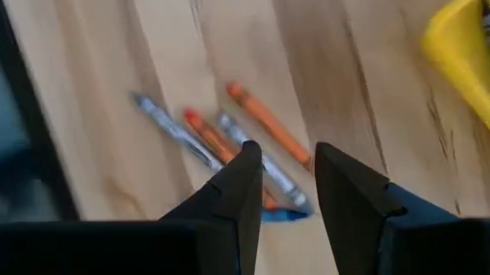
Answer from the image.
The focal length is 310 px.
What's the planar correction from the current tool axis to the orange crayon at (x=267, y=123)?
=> Left by 8 millimetres / down by 28 millimetres
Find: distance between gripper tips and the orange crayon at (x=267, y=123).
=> About 93 millimetres
